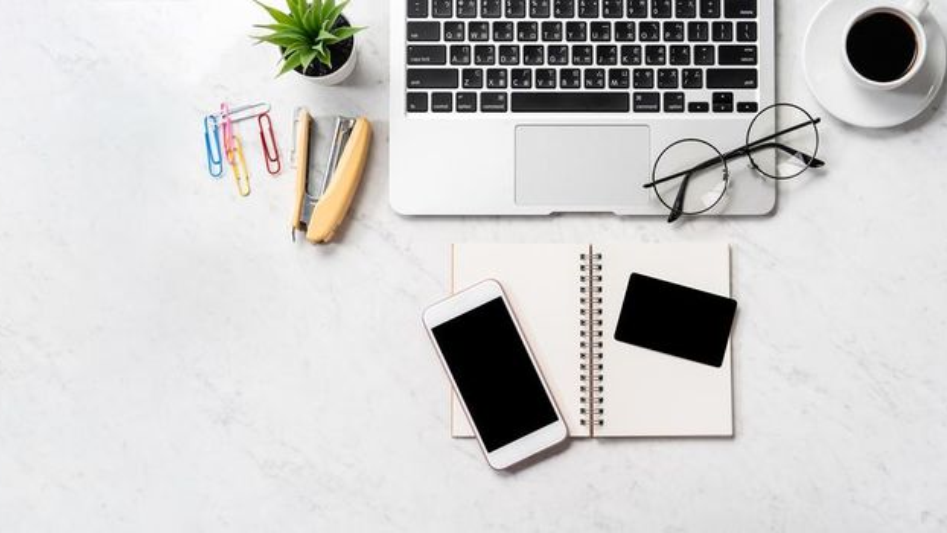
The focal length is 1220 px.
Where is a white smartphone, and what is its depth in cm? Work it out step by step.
Position in the image: (494, 373)
Edges: (457, 293), (533, 454)
Size in pixels = √((533 - 457)² + (454 - 293)²) = 178 px
Real size ≈ 13.5 cm
Distance from the camera = focal length × real size / size in pixels = 1220 × 13.5 / 178 = 92.5 cm
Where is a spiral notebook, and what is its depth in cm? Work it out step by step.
Position in the image: (585, 322)
Edges: (455, 244), (730, 413)
Size in pixels = √((730 - 455)² + (413 - 244)²) = 323 px
Real size ≈ 24.6 cm
Distance from the camera = focal length × real size / size in pixels = 1220 × 24.6 / 323 = 92.9 cm
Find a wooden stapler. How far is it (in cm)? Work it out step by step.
Position in the image: (332, 175)
Edges: (314, 242), (341, 118)
Size in pixels = √((341 - 314)² + (242 - 118)²) = 127 px
Real size ≈ 9.6 cm
Distance from the camera = focal length × real size / size in pixels = 1220 × 9.6 / 127 = 92.2 cm
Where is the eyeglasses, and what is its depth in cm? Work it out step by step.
Position in the image: (710, 172)
Edges: (643, 188), (821, 119)
Size in pixels = √((821 - 643)² + (188 - 119)²) = 191 px
Real size ≈ 14.4 cm
Distance from the camera = focal length × real size / size in pixels = 1220 × 14.4 / 191 = 92.0 cm
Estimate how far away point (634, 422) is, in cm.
92.8
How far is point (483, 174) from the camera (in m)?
0.92
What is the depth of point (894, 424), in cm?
93.6
